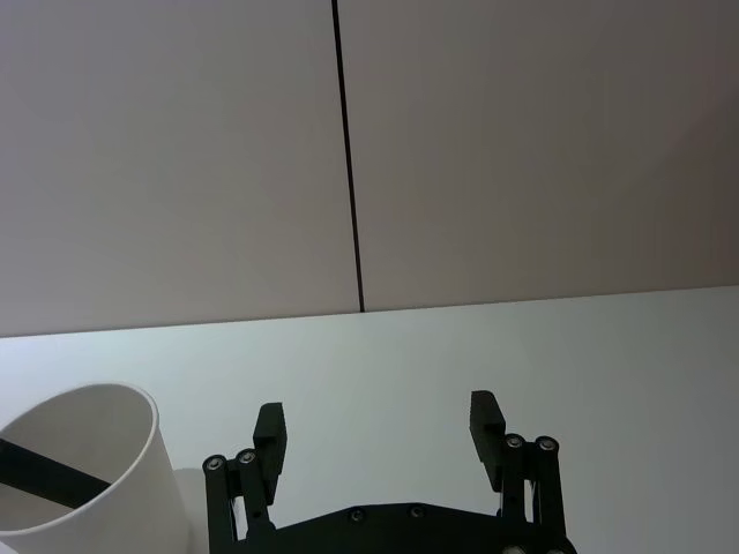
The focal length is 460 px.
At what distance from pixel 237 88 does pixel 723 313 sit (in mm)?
494

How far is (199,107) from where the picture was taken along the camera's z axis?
35.6cm

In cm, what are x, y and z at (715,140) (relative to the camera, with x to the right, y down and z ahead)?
(29.3, -11.6, 37.9)

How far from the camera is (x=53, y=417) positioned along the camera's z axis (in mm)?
257

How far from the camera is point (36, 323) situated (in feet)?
1.55

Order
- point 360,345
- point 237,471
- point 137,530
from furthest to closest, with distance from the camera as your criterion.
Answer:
point 360,345 → point 137,530 → point 237,471

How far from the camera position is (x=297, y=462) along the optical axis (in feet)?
1.11

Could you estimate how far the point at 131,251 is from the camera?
0.43m

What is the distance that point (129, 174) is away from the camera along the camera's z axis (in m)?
0.39

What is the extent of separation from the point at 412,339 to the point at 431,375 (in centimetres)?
4.7

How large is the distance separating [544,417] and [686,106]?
275 mm

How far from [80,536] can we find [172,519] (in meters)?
0.06

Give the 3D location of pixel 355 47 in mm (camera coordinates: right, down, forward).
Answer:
(-9, -170, 335)

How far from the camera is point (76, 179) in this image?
0.39m

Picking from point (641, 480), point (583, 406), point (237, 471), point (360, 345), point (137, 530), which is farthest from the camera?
point (360, 345)

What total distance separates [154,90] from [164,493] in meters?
0.29

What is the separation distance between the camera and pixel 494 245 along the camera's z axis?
43.5 centimetres

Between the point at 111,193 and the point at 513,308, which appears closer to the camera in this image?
the point at 111,193

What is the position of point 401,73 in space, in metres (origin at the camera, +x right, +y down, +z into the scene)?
(0.026, -0.156, 0.346)

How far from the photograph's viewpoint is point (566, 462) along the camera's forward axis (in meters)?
0.33

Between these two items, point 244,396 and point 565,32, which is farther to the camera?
point 244,396

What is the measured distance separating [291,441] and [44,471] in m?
0.16

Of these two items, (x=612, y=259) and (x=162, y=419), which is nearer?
(x=162, y=419)
